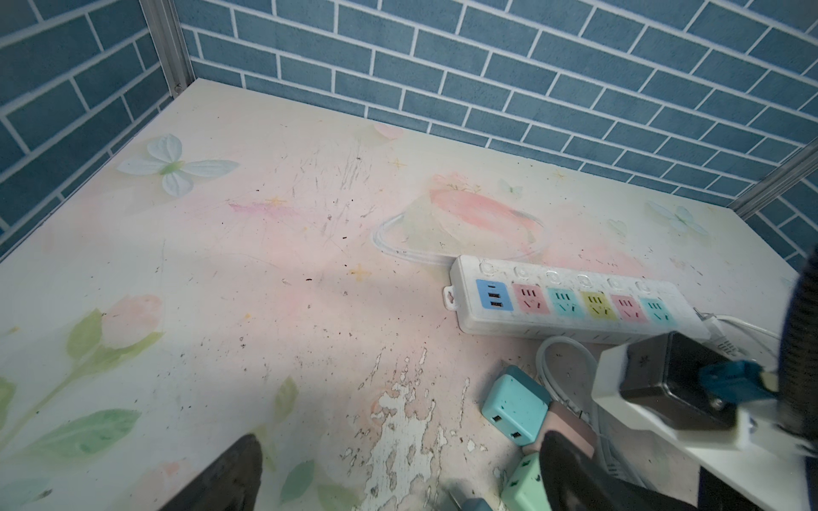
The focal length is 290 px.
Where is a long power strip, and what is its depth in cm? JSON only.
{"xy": [507, 297], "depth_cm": 29.5}
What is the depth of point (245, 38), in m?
0.447
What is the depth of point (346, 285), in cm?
29.7
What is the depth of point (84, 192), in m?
0.296
